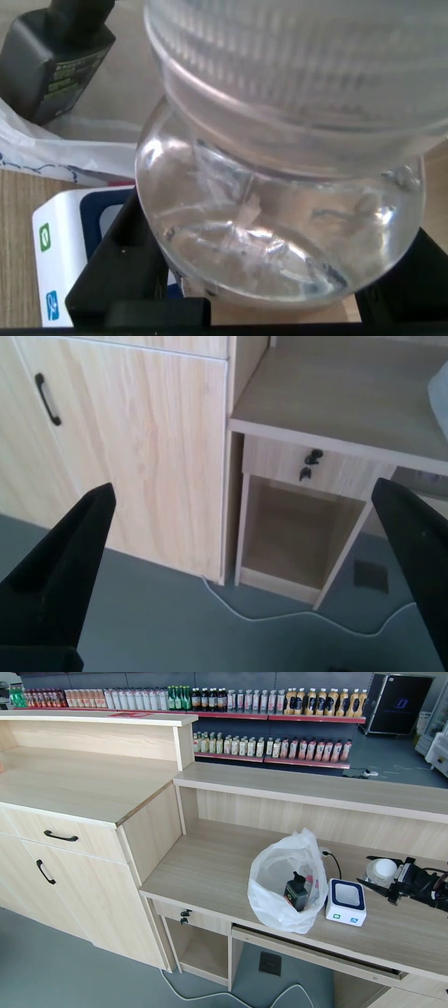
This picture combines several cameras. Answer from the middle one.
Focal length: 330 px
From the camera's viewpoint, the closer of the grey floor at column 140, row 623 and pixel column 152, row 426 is pixel column 152, row 426.
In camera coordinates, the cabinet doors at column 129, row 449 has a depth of 76.1 cm.
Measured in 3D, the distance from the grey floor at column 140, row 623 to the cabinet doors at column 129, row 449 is 58.1 cm.
